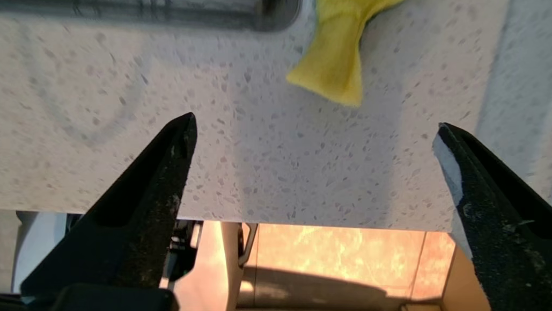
Range to pixel (23, 197) in millimetres? 189
Which is nearer to us in this shot, pixel (336, 200) or pixel (318, 72)? pixel (318, 72)
What's the range from the camera to pixel (100, 265) in millimetres? 69
Is pixel (436, 204) less than 300 millimetres out from the lens? yes
